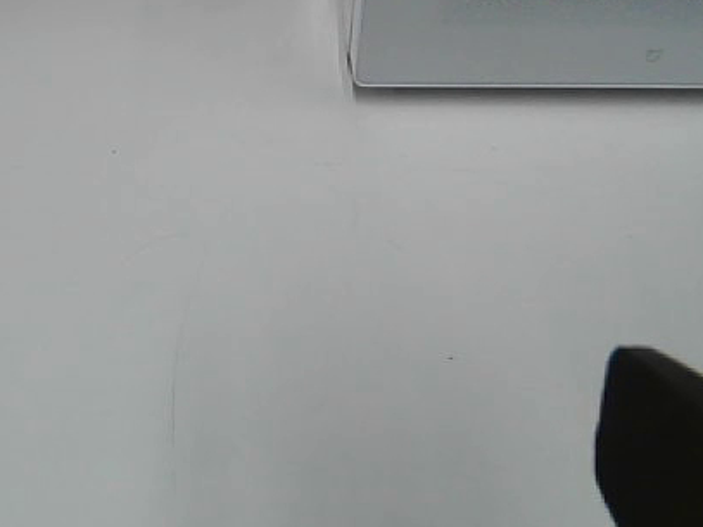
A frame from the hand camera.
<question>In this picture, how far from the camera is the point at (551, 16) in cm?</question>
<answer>Somewhere near 49.8 cm.</answer>
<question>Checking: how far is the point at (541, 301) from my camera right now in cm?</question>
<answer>The point at (541, 301) sits about 44.5 cm away.</answer>
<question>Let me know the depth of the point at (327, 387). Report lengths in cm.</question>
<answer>40.3 cm or so.</answer>
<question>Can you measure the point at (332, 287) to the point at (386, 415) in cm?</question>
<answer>Around 7.6 cm, point to point.</answer>
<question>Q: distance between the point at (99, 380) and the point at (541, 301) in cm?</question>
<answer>Straight line: 22.3 cm.</answer>
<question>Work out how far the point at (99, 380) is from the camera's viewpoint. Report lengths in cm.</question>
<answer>The camera is 39.5 cm from the point at (99, 380).</answer>
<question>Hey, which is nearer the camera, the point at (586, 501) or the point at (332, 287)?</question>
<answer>The point at (586, 501).</answer>
